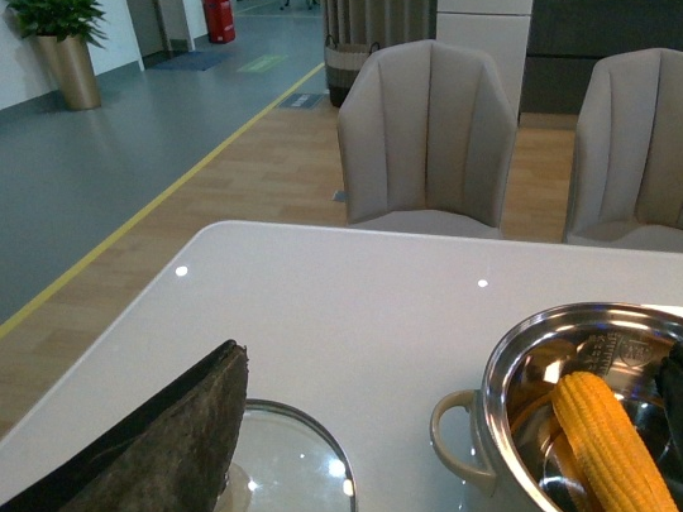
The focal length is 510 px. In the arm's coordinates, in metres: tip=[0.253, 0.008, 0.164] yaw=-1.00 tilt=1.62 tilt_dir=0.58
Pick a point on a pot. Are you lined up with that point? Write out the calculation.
Pot: pixel (507, 434)
Spot straight below the gripper: below the picture
Error right in the picture ≈ 0.063 m
Error up in the picture ≈ 0.158 m
Picture right, in the arm's axes = (cos(yaw), sin(yaw)) = (cos(-1.00), sin(-1.00)) = (0.540, -0.841)
Picture up, in the arm's axes = (-sin(yaw), cos(yaw)) = (0.841, 0.540)
Move = error right × picture right + error up × picture up = 0.063 × (0.540, -0.841) + 0.158 × (0.841, 0.540) = (0.167, 0.032) m
Target = tip + move = (0.253, 0.008) + (0.167, 0.032) = (0.420, 0.040) m
Distance to move = √(0.167² + 0.032²) = 0.170 m
Lined up (within 0.02 m)? 0.170 ≥ 0.02, so no
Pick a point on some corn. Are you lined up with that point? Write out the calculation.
Corn: pixel (621, 465)
Spot straight below the gripper: below the picture
Error right in the picture ≈ 0.151 m
Error up in the picture ≈ 0.166 m
Picture right, in the arm's axes = (cos(yaw), sin(yaw)) = (cos(-1.00), sin(-1.00)) = (0.540, -0.841)
Picture up, in the arm's axes = (-sin(yaw), cos(yaw)) = (0.841, 0.540)
Move = error right × picture right + error up × picture up = 0.151 × (0.540, -0.841) + 0.166 × (0.841, 0.540) = (0.221, -0.037) m
Target = tip + move = (0.253, 0.008) + (0.221, -0.037) = (0.474, -0.029) m
Distance to move = √(0.221² + (-0.037)²) = 0.224 m
Lined up (within 0.02 m)? 0.224 ≥ 0.02, so no
